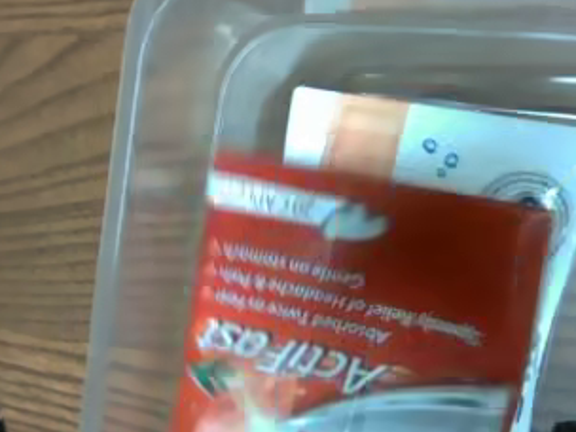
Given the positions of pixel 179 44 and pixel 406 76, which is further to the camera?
pixel 179 44

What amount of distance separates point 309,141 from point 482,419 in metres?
0.08

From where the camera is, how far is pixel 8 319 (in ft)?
0.83

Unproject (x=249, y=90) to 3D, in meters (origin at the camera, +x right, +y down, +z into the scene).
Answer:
(-0.014, -0.044, 0.217)

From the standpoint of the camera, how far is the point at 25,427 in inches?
9.88

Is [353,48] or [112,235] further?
[112,235]

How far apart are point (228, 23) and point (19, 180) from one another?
0.11 meters

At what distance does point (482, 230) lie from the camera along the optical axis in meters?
0.15

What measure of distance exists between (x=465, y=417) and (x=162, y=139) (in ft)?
0.47

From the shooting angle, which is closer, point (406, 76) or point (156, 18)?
point (406, 76)

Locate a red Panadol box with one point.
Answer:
[370, 347]

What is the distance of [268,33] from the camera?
8.44 inches

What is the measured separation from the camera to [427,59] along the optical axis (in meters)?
0.20

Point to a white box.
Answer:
(474, 135)

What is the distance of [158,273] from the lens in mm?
230

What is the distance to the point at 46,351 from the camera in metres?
0.25

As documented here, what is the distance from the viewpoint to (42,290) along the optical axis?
0.809 feet

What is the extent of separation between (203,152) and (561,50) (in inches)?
4.76

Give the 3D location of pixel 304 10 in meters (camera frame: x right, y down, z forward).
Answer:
(0.005, -0.070, 0.210)
